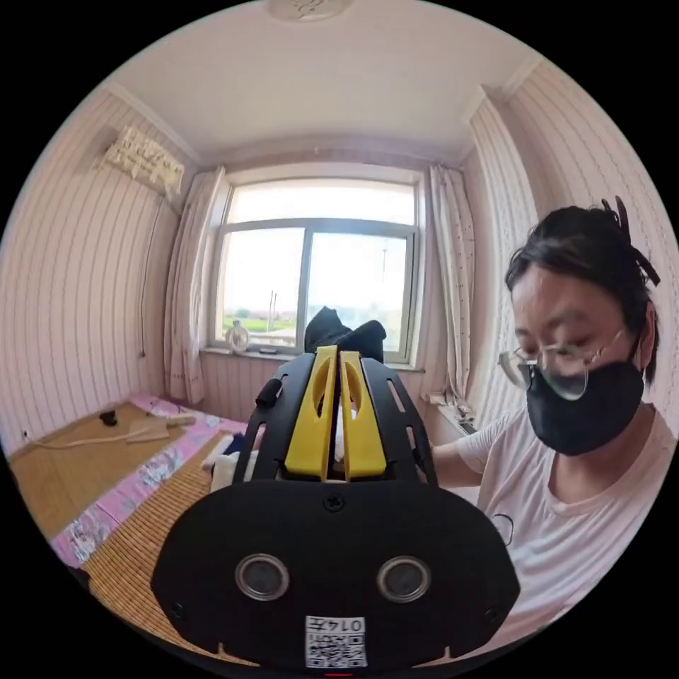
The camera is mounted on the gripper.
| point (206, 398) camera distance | 231.4 centimetres |
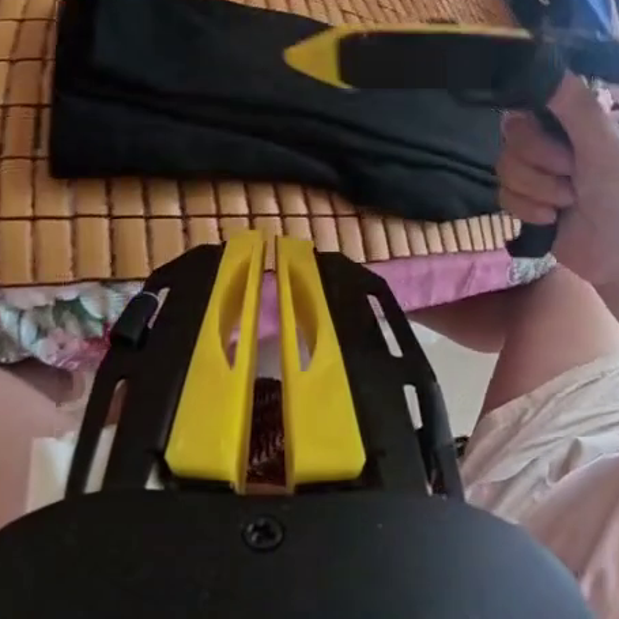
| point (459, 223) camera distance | 39.3 centimetres |
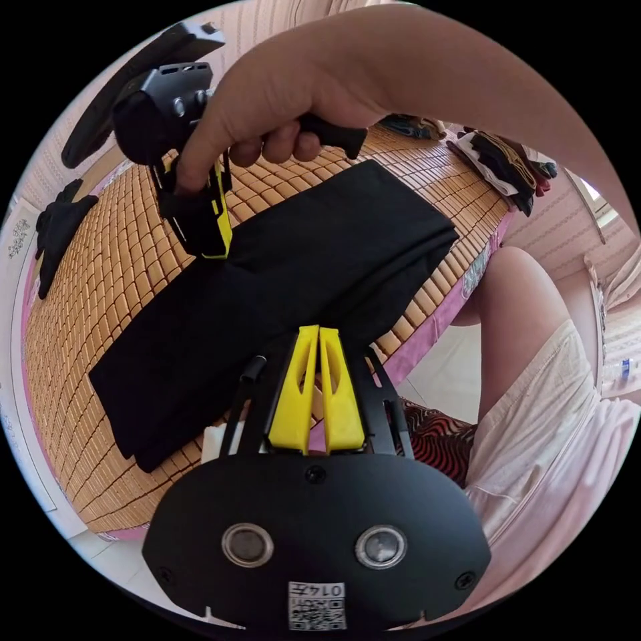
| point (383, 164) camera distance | 33.6 centimetres |
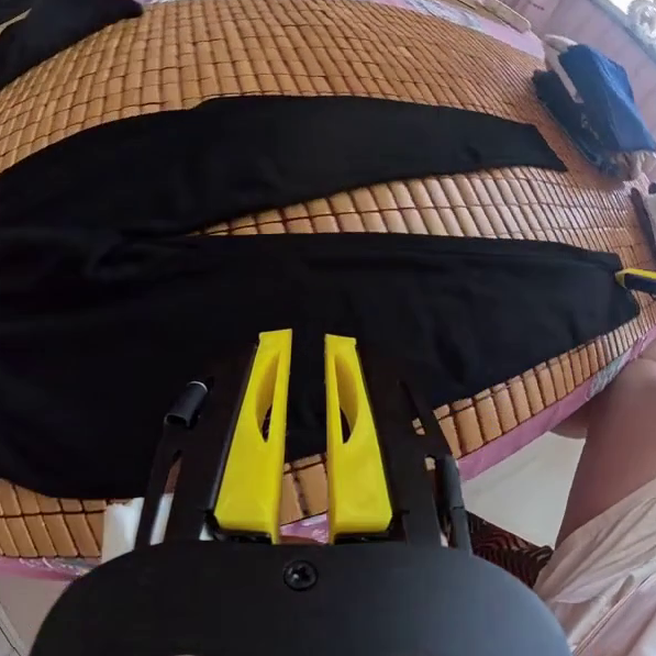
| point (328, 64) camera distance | 42.6 centimetres |
